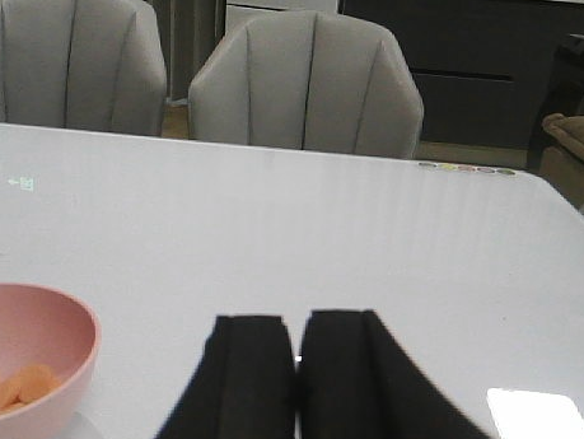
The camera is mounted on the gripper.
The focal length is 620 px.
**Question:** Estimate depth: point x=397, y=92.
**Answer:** Point x=397, y=92 sits about 116.9 cm away.

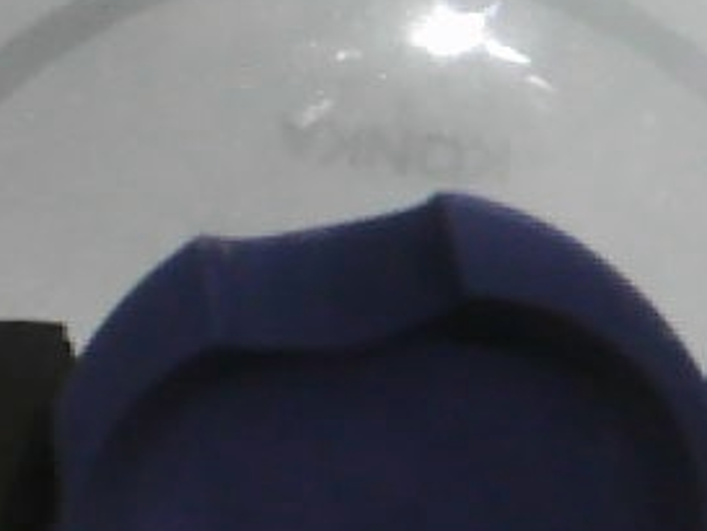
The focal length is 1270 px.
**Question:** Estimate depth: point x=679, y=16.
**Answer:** Point x=679, y=16 sits about 18.6 cm away.

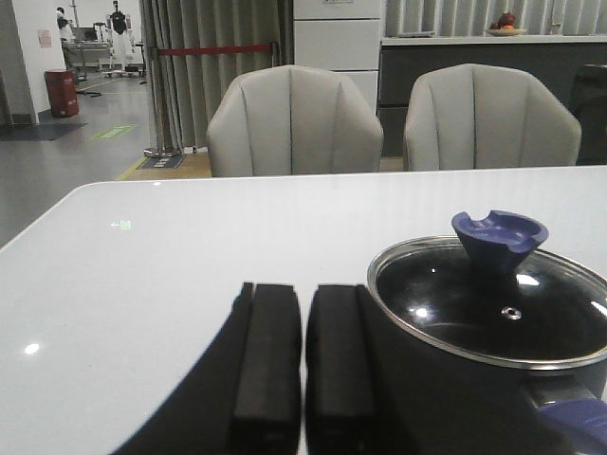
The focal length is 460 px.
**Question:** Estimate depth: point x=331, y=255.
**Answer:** Point x=331, y=255 sits about 57.3 cm away.

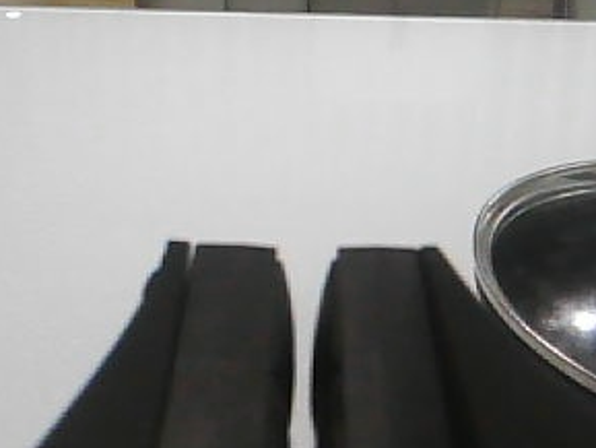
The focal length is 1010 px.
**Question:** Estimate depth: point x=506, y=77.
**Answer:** Point x=506, y=77 sits about 74.4 cm away.

